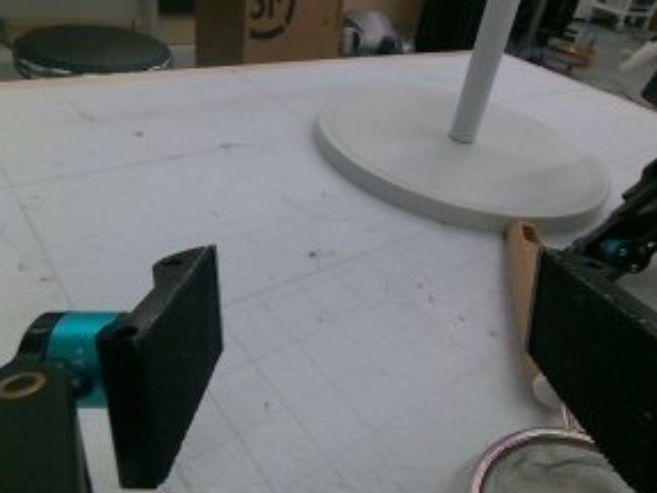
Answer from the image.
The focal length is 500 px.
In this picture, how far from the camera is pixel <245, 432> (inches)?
Approximately 6.3 inches
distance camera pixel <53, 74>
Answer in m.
Approximately 0.974 meters
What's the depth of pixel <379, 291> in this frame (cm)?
Approximately 22.7 centimeters
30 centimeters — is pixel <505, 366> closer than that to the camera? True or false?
True
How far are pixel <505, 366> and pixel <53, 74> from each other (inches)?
Approximately 41.7 inches
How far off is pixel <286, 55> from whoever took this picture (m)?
Approximately 1.865 meters
